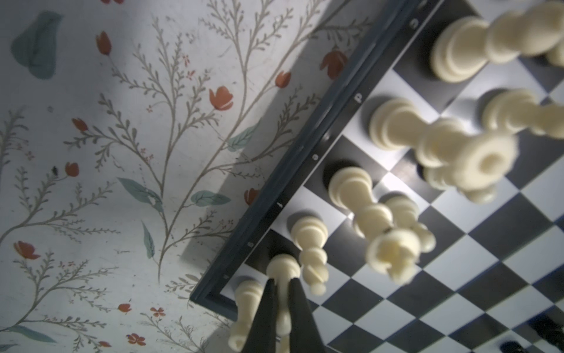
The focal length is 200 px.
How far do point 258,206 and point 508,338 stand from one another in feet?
0.608

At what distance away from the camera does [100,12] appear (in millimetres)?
85

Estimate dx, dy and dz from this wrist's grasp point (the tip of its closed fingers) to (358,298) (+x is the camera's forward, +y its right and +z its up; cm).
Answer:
(2.4, 4.6, -1.7)

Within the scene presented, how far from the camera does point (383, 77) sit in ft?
0.241

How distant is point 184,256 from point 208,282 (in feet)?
0.110

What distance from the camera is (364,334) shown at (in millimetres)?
131

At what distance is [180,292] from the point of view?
150mm

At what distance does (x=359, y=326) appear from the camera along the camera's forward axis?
12.8 centimetres

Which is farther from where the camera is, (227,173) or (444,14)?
(227,173)

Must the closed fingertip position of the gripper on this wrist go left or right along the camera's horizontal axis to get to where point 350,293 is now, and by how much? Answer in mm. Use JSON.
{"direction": "right", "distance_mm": 41}

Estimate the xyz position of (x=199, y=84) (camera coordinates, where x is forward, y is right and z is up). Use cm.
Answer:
(9.5, -4.0, 4.1)

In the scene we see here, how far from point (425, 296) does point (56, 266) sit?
24.7 centimetres

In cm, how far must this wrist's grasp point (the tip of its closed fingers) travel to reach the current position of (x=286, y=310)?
1.1

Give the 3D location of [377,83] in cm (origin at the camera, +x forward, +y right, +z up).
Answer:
(7.4, 3.6, 3.3)

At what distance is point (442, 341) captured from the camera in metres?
0.132

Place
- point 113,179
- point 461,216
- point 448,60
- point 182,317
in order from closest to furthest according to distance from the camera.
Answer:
point 448,60, point 461,216, point 113,179, point 182,317

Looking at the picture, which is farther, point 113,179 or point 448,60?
point 113,179

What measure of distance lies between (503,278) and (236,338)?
5.75 inches

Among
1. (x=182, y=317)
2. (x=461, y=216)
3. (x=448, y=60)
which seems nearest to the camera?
(x=448, y=60)

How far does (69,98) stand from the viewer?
0.323 feet

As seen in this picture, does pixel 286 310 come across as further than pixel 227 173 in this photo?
No

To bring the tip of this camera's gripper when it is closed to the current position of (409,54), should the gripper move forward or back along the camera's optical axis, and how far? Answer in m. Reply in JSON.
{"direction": "back", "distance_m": 0.024}

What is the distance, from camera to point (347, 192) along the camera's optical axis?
0.257 ft

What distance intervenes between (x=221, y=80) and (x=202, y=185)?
5.5 cm

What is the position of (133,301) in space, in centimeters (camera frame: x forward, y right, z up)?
(15.4, -11.6, -9.0)

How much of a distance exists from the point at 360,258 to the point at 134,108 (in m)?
0.138

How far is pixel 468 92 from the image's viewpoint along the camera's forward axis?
75 millimetres
